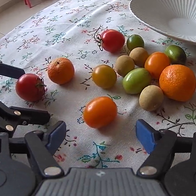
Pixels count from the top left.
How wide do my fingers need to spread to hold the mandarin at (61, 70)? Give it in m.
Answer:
I'd put it at 0.036 m.
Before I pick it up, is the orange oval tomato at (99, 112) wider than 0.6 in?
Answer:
Yes.
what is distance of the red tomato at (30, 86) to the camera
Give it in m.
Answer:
Roughly 0.187 m from the viewpoint.
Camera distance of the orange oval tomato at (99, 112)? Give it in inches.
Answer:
About 6.1 in from the camera.
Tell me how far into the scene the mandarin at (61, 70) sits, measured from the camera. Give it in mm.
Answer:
About 203 mm.
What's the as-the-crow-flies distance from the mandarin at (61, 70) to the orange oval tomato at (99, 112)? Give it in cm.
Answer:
roughly 8.3 cm
